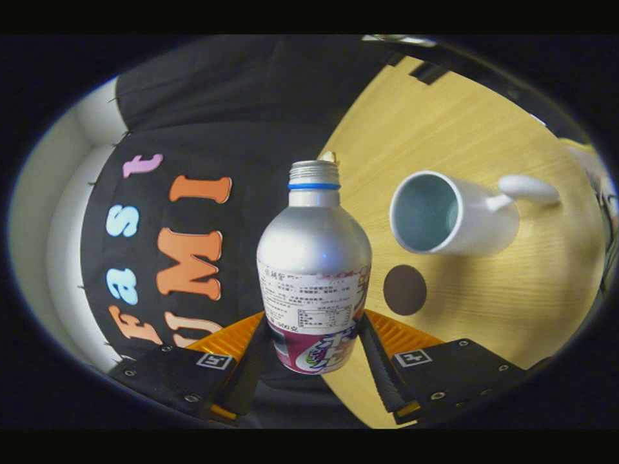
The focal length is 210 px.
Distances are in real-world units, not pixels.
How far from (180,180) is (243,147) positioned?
0.806 ft

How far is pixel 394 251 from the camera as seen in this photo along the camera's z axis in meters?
0.240

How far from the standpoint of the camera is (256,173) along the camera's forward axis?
673 mm

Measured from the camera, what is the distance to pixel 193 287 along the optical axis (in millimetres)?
612

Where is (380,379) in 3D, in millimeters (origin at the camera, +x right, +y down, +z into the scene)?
(32, 75, 67)

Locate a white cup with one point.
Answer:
[451,212]

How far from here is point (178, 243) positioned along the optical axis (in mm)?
603

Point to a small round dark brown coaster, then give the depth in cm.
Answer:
(405, 290), 21.4 cm

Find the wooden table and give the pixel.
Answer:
[469, 129]

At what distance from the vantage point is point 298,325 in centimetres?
10.1

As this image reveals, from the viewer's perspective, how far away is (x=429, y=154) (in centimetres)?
18.6

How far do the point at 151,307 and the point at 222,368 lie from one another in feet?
2.523

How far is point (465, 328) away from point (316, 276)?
15.9 cm

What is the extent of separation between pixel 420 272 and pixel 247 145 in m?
0.660

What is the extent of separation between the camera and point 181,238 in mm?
605

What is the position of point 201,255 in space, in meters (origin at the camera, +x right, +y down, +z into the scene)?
(-0.352, 0.085, 0.622)

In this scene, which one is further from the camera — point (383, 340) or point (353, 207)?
point (353, 207)

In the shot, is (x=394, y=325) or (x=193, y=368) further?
(x=394, y=325)

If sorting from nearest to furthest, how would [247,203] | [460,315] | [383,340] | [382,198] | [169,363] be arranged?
1. [169,363]
2. [383,340]
3. [460,315]
4. [382,198]
5. [247,203]

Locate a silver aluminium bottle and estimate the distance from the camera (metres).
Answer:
(314, 258), 0.092 metres

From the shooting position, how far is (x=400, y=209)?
13.0cm
